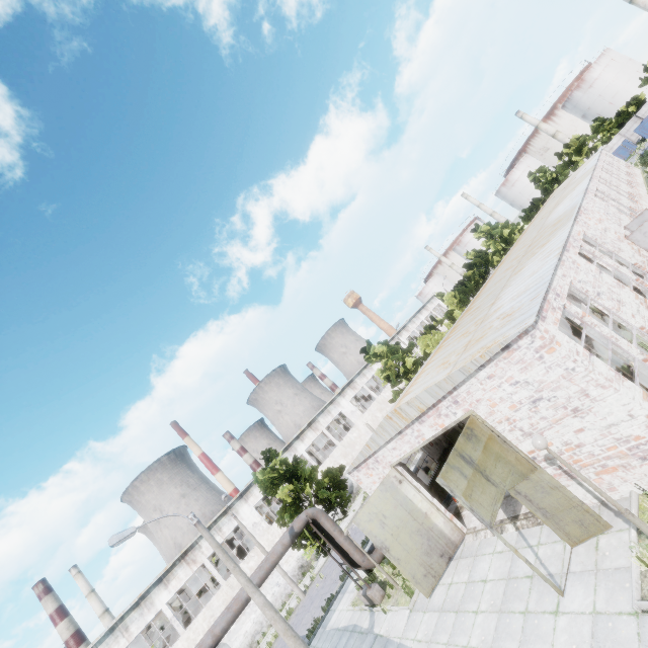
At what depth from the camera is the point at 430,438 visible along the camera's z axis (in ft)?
40.0

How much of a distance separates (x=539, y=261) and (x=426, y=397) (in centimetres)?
762

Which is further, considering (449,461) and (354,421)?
(354,421)

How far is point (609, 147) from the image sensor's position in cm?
5816

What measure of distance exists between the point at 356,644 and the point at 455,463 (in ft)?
39.1

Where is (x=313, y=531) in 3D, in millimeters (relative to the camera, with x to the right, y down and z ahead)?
(-561, 10924, 17094)

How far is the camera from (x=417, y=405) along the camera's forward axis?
11.5 m

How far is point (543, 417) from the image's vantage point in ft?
29.8

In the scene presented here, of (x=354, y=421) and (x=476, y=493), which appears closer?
(x=476, y=493)

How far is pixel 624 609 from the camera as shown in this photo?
684cm

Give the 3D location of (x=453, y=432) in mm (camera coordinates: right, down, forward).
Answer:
(7757, 6540, 19469)

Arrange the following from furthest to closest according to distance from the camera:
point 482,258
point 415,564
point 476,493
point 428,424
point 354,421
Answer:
1. point 482,258
2. point 354,421
3. point 415,564
4. point 428,424
5. point 476,493

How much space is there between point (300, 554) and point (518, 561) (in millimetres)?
28159

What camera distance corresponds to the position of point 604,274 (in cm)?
1224

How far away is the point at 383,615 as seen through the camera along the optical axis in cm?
1455

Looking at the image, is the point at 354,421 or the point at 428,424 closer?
the point at 428,424

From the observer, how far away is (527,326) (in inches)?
315

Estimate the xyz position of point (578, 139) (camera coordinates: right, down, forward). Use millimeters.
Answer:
(49342, -35805, 62781)

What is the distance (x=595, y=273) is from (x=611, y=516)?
8130mm

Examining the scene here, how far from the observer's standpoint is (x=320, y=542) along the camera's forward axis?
18516 millimetres

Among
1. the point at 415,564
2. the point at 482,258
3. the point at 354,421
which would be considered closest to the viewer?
the point at 415,564

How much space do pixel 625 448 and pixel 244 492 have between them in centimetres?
3375

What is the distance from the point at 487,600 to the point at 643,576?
4.81 meters
